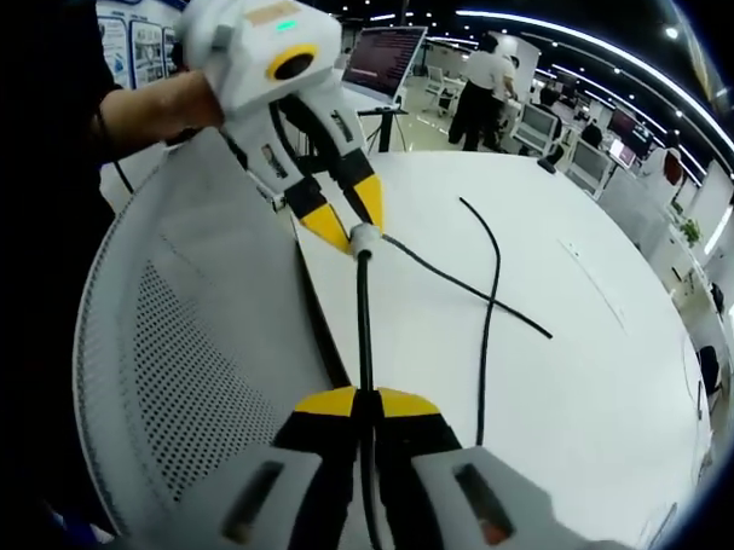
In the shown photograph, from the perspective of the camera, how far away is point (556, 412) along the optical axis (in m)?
0.243

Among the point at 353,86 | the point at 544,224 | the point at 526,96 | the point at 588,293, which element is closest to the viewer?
the point at 588,293

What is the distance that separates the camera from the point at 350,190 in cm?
17.1

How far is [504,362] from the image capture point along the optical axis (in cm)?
29.5

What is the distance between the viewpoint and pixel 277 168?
145 mm

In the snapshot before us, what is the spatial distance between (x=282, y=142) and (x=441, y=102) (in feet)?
15.528

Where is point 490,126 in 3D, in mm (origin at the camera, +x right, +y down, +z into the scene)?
(1524, -1864, 2515)

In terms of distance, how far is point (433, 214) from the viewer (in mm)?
485

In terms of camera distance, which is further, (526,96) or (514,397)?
(526,96)

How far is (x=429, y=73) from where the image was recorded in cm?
329.1

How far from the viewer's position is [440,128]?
3.189m

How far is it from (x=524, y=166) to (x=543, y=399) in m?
0.873

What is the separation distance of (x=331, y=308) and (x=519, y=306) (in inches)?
11.52

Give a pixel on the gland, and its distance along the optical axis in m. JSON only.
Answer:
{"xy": [363, 238], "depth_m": 0.169}

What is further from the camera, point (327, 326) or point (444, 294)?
point (444, 294)

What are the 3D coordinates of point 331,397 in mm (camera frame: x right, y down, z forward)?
(-15, 51, 98)

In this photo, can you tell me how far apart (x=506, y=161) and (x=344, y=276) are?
801mm

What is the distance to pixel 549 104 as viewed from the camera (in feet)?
5.452
